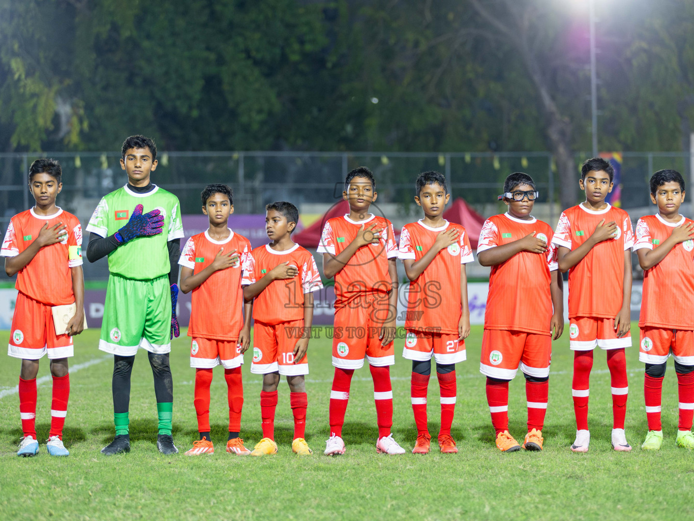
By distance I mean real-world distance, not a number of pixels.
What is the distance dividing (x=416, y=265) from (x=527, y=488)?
2267mm

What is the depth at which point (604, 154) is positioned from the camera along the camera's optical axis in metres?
46.0

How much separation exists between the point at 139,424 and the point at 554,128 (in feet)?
125

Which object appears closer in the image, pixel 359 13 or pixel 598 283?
pixel 598 283

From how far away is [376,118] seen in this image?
5046cm

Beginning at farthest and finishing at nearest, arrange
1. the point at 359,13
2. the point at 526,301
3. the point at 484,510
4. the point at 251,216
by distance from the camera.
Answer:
the point at 359,13 > the point at 251,216 > the point at 526,301 > the point at 484,510

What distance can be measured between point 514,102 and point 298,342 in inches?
1656

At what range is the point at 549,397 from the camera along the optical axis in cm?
1525

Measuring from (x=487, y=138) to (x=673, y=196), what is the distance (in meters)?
41.2

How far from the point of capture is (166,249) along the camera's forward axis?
10.6 metres

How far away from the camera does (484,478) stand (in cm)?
898

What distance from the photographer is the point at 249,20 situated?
53163mm

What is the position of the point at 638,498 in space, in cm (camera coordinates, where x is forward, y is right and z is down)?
(816, 156, 127)

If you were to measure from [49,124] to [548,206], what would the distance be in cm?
1545

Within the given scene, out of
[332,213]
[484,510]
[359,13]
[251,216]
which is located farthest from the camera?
[359,13]

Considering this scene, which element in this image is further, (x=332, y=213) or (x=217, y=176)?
(x=217, y=176)

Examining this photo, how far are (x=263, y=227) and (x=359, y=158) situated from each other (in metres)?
4.82

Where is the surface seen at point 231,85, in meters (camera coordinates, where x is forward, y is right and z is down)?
(51.79, -3.92, -5.92)

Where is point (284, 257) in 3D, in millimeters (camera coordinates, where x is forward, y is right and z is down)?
(10747, -435, -20)

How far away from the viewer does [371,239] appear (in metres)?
10.4

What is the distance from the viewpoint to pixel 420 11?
2005 inches

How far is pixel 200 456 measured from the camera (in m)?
10.2

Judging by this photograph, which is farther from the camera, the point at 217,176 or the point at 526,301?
the point at 217,176
